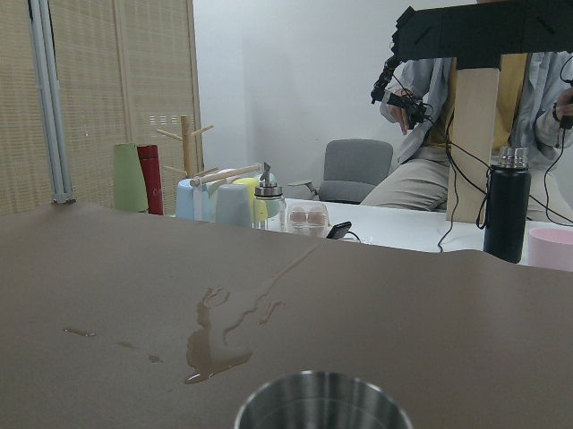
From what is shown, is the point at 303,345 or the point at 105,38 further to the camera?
the point at 105,38

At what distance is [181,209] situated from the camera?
2.756 feet

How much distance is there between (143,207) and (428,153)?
40.89 inches

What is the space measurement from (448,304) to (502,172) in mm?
470

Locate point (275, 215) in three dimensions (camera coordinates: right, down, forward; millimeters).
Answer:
(-21, -2, 762)

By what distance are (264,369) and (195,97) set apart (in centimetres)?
193.2

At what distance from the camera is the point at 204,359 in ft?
1.122

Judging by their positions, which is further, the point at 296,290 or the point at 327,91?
the point at 327,91

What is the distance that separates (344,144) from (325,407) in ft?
7.396

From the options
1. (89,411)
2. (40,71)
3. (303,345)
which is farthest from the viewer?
(40,71)

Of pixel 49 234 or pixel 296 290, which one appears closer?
pixel 296 290

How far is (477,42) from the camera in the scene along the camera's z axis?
1.008 metres

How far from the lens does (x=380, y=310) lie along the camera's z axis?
1.380 ft

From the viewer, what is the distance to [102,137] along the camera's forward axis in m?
1.581

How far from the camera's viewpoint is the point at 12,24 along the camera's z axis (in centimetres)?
123.1

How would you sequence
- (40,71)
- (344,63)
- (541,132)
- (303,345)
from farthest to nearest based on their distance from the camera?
1. (344,63)
2. (541,132)
3. (40,71)
4. (303,345)

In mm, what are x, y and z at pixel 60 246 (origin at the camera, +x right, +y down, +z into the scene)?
(-345, 45, 633)

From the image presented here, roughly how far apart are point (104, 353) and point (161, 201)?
0.692m

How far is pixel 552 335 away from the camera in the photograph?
36.9 centimetres

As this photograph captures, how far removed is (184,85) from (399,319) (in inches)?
72.37

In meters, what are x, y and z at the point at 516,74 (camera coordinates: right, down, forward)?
(0.746, -0.465, 1.352)

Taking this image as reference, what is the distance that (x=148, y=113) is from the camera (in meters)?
1.785

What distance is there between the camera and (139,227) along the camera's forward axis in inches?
28.63
